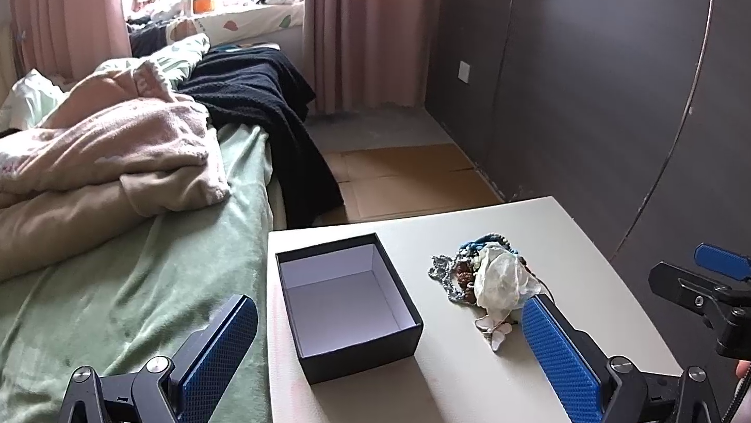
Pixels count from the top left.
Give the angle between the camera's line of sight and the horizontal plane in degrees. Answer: 40
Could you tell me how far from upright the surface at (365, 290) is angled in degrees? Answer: 87
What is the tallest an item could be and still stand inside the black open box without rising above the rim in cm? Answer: 5.5
